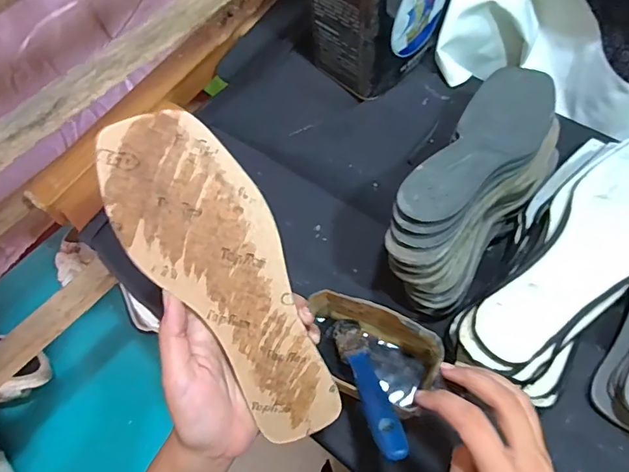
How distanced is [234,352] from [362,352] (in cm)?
14.9

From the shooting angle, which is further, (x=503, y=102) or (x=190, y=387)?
(x=503, y=102)

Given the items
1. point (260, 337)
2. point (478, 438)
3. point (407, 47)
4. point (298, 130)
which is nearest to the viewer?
point (478, 438)

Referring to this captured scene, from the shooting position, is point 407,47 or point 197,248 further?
point 407,47

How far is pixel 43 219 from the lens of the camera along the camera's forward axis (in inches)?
38.05

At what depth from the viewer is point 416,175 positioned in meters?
0.40

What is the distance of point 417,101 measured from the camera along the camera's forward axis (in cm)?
58.1

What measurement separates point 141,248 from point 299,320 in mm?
107

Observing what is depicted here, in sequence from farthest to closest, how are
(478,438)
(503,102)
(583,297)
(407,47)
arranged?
(407,47) → (503,102) → (583,297) → (478,438)

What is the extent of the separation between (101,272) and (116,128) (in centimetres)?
30.8

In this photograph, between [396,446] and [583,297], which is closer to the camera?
[396,446]

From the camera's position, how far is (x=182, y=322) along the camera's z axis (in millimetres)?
287

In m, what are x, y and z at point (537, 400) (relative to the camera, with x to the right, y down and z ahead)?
(0.192, 0.141, 0.399)

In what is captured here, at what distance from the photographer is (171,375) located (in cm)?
27.9

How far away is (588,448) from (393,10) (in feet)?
1.49

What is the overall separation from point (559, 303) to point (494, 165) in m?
0.13

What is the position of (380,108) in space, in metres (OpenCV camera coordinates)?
(0.083, -0.160, 0.588)

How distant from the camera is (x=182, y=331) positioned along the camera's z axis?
0.29 m

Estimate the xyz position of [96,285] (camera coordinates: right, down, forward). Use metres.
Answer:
(-0.250, 0.056, 0.540)

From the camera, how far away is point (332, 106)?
0.61 metres

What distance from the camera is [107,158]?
0.930 feet

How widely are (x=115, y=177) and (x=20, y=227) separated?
0.81 metres

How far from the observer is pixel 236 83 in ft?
2.03
